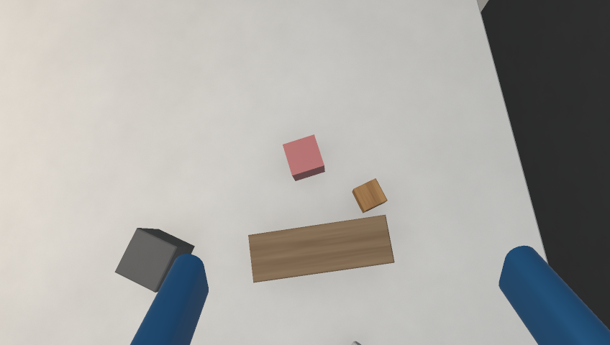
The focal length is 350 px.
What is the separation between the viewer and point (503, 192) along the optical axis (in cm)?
31.3

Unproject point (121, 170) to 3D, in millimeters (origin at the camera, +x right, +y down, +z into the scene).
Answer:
(-181, -2, 345)

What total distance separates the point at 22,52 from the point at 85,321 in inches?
11.60

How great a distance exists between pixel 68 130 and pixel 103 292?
0.167 metres

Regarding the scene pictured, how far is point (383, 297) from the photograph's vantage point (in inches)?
11.97

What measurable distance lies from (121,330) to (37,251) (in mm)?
115

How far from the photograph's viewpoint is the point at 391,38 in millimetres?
350

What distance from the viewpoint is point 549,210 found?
79.5 centimetres

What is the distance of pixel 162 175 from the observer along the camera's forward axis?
34.0 centimetres

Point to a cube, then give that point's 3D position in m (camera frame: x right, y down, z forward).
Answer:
[369,195], at (0.055, 0.020, 0.300)

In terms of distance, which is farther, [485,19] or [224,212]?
[485,19]

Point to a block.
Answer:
(320, 249)

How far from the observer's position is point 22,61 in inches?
14.84

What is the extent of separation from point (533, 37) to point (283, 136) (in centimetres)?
71.7

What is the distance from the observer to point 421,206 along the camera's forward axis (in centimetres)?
31.6

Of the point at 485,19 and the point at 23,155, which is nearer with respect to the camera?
the point at 23,155

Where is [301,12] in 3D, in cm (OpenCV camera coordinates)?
(-0.4, -16.7, 36.3)

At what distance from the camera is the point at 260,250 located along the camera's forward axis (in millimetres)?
278
